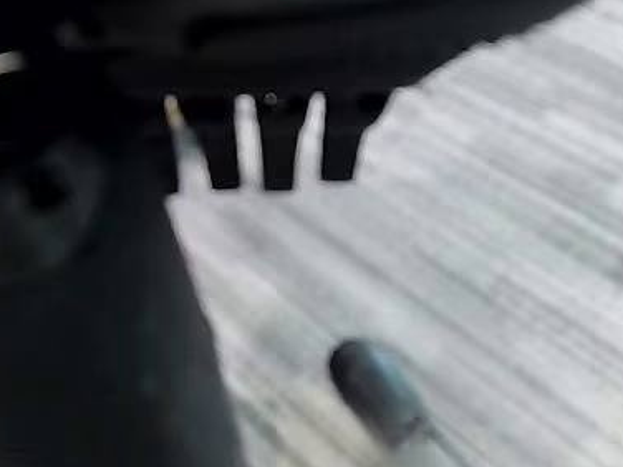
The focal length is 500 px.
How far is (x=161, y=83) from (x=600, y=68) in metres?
0.622

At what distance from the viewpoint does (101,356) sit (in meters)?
0.070

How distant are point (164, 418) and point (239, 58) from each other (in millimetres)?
58

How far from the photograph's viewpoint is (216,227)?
630 mm

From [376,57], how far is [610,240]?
558mm

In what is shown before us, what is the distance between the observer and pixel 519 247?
54.8 centimetres

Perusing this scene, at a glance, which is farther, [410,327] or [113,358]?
[410,327]

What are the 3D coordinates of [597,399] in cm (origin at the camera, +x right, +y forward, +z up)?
(27.4, 51.3, -15.9)

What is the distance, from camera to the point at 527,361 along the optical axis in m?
0.529

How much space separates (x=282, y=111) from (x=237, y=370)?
52.5cm

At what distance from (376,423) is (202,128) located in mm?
475

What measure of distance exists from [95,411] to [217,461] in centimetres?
3.0

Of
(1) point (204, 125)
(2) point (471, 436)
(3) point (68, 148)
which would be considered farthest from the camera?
(2) point (471, 436)

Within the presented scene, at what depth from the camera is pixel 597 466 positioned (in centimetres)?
50.4

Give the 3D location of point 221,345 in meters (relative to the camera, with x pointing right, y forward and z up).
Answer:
(-0.110, 0.605, -0.135)

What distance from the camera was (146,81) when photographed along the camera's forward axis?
0.205ft

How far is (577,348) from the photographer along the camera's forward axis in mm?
523

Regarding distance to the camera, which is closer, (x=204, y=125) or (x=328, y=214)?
(x=204, y=125)

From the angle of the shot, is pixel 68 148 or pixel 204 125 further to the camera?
pixel 204 125

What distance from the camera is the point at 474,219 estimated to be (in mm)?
561

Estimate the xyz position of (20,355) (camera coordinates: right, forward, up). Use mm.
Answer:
(-39, 66, -16)

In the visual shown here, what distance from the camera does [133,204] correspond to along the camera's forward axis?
0.069 m

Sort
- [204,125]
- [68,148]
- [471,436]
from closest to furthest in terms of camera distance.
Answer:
[68,148] → [204,125] → [471,436]
